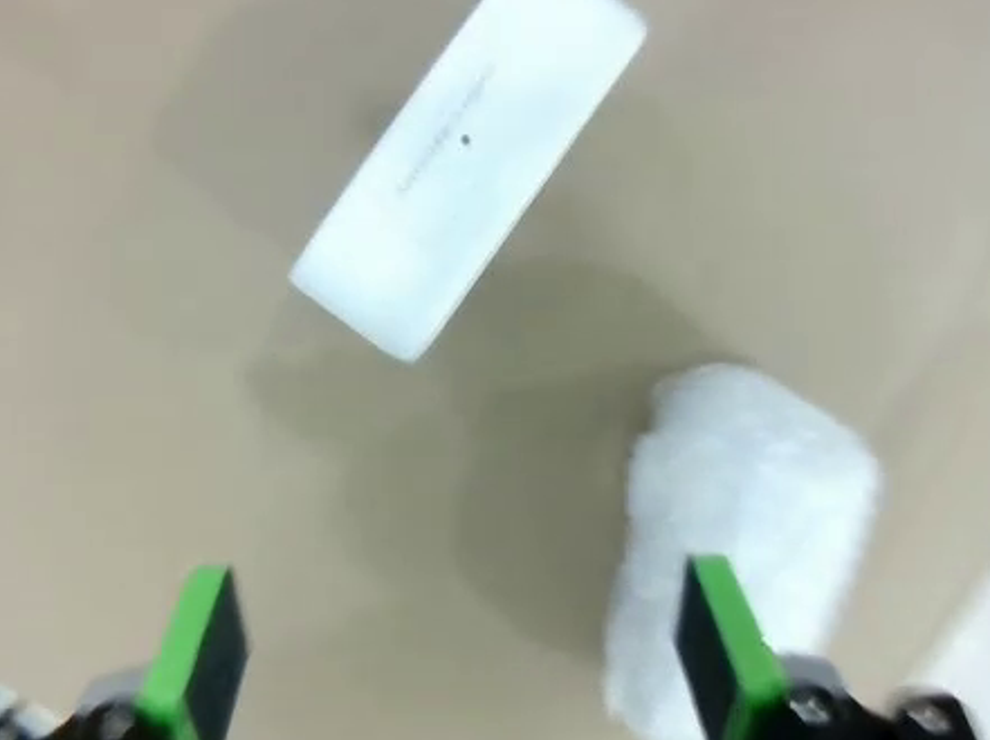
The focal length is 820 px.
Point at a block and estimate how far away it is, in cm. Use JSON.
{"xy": [468, 149], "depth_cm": 23.9}
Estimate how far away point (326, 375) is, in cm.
32.1
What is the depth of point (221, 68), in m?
0.29
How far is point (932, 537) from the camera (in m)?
0.37
